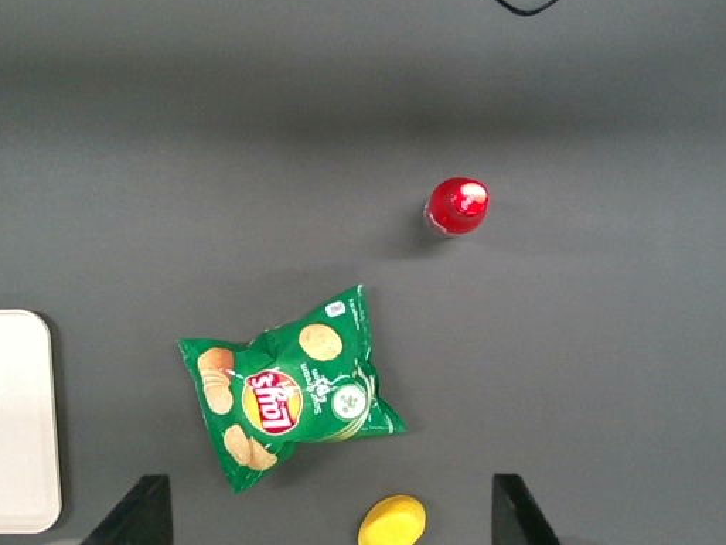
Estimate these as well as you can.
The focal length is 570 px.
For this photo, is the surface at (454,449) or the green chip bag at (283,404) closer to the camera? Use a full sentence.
The nearer to the camera, of the surface at (454,449) and the green chip bag at (283,404), is the green chip bag at (283,404).

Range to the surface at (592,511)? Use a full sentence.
Seen from the camera, the surface at (592,511) lies at a depth of 62.6 cm.

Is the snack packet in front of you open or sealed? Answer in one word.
Sealed

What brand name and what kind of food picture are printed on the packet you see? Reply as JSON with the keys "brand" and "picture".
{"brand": "Lay's", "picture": "potato chips"}

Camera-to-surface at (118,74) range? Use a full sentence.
As far as I can tell, the surface at (118,74) is 59.4 cm from the camera.

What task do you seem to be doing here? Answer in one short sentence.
I seem to be getting ready to pick up one of the items on the grey surface.

